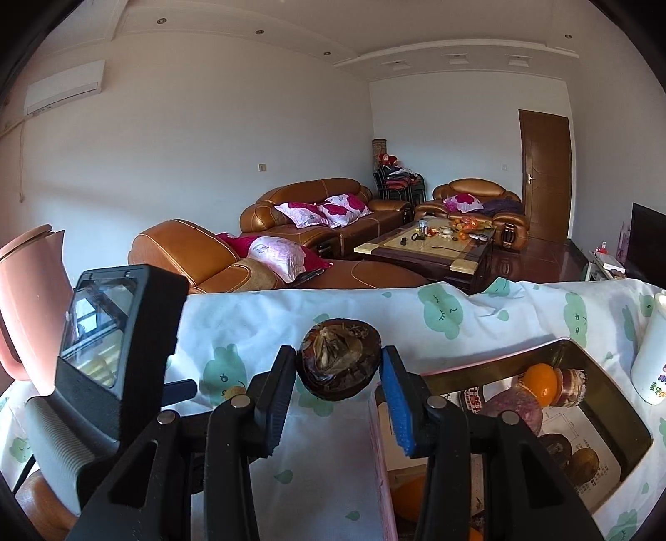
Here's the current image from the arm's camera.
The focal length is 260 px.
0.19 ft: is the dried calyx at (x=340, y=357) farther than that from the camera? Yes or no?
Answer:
Yes
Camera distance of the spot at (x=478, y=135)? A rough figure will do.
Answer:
Approximately 10 ft
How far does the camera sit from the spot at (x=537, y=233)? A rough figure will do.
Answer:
Approximately 10 ft
